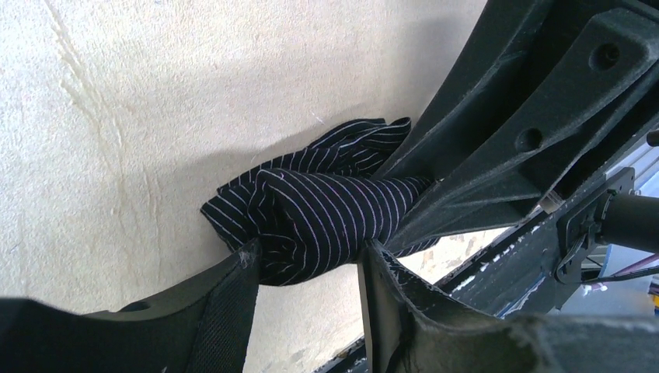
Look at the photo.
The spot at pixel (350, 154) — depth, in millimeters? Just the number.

182

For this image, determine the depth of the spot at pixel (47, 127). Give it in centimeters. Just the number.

11.8

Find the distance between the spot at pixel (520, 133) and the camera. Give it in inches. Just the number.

4.9

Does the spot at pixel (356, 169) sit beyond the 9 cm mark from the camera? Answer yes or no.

yes

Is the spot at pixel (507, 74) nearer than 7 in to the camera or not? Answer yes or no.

yes

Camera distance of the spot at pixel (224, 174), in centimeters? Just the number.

15.6

